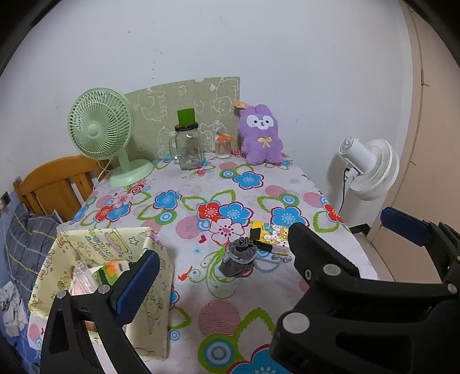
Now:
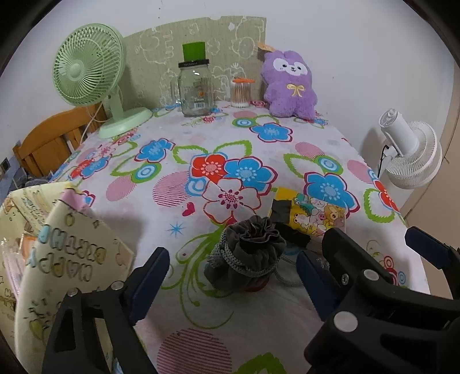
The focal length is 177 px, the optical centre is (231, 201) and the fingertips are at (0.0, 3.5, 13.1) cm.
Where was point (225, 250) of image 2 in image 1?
[229, 253]
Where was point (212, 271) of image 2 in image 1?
[223, 265]
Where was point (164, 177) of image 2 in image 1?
[181, 220]
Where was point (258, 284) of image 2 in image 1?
[248, 272]
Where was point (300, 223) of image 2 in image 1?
[265, 239]
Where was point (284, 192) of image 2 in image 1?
[257, 224]
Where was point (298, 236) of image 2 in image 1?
[265, 246]
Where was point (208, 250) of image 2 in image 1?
[218, 259]
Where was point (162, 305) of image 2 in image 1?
[197, 290]
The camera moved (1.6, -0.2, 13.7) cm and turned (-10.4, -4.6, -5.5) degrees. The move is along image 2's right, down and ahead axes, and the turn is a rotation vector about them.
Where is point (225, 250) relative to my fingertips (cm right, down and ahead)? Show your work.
Match in image 1: (229, 253)
Lens distortion: too large to triangulate
Depth ≈ 10.4 cm
Right of the camera = (x - centre x) × depth / focal length = (225 - 231) × 10.4 / 177 = -0.4 cm
Down from the camera = (y - centre y) × depth / focal length = (250 - 201) × 10.4 / 177 = 2.9 cm
Offset = (right, down, depth) - fingertips = (-0.4, 2.9, 10.4) - (0.0, 3.5, 13.1) = (-0.4, -0.6, -2.7) cm
Is that point where the fingertips would close? maybe
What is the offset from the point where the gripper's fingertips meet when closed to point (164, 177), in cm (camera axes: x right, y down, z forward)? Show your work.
Match in image 1: (181, 220)
Lens distortion: small
Corrected for the turn = (181, 220) rotated by (10.4, 4.6, 5.5) degrees = (196, 184)
Shift in x = 196 - 164 = 32 px
Pixels from centre = 196 - 231 = -35 px
Depth = (focal length × move right - pixels from centre × move ahead) / shift = (177 × 1.6 - (-35) × 13.7) / 32 = (283.2 - (-479.5)) / 32 = 762.7 / 32 = 23.8 cm
Right of the camera ≈ -9.6 cm
Down from the camera ≈ -3.4 cm
Offset = (right, down, depth) - fingertips = (-9.6, -3.4, 23.8) - (0.0, 3.5, 13.1) = (-9.6, -6.9, 10.7) cm
Is that point where the fingertips would close? no
